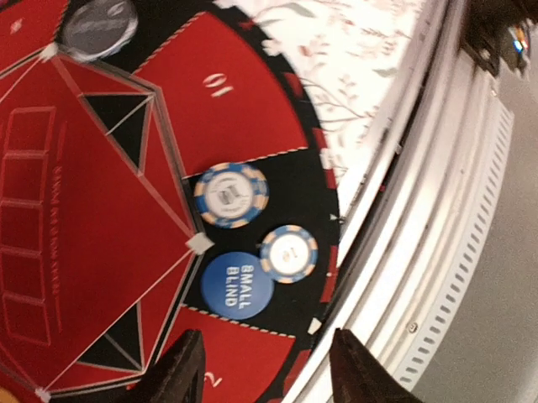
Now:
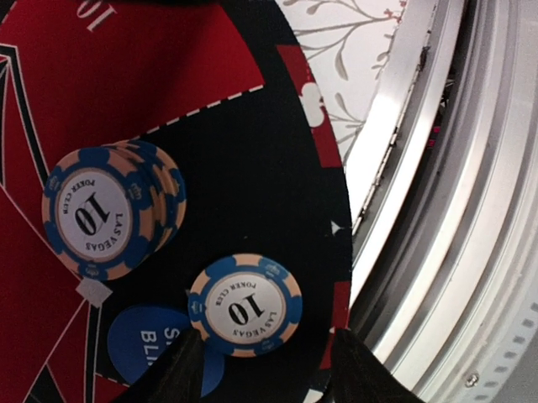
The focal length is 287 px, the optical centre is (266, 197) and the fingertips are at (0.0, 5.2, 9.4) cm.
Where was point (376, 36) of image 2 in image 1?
[359, 126]
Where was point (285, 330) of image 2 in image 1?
[308, 268]
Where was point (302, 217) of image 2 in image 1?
[318, 210]
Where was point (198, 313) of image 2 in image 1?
[266, 255]
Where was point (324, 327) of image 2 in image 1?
[325, 272]
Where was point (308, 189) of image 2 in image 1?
[320, 197]
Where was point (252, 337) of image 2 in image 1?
[291, 270]
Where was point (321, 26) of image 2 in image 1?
[333, 119]
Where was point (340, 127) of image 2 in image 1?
[337, 170]
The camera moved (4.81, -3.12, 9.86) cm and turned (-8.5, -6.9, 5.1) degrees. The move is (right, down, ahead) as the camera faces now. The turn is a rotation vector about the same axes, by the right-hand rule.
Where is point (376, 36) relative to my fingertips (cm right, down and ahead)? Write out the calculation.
In image 1: (359, 126)
Lens distortion: too large to triangulate
Depth ≈ 9.4 cm
Right of the camera ≈ 4.3 cm
Down from the camera ≈ -6.3 cm
Offset = (right, down, depth) − fingertips = (4.3, -6.3, 9.4) − (0.0, 5.2, 9.4) = (4.3, -11.5, 0.0) cm
If I closed now, would that point be between the fingertips? no
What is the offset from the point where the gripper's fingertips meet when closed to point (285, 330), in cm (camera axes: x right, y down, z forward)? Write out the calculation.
In image 1: (308, 268)
Lens distortion: small
Without the rotation = (308, 268) rotated by (8.5, 6.9, -5.1) degrees = (347, 220)
Disparity in y = 220 − 330 = -110 px
Pixels from centre = 220 − 197 = 23 px
Depth = (focal length × move down − pixels from centre × move ahead) / disparity = (287 × (-3.12) − 23 × 9.86) / (-110) = (-895.44 − 226.78) / (-110) = -1122.22 / (-110) = 10.2 cm
Right of the camera ≈ 0.7 cm
Down from the camera ≈ 5.1 cm
Offset = (right, down, depth) − fingertips = (0.7, 5.1, 10.2) − (0.0, 5.2, 9.4) = (0.7, -0.1, 0.8) cm
If I closed now, would that point be between the fingertips? maybe
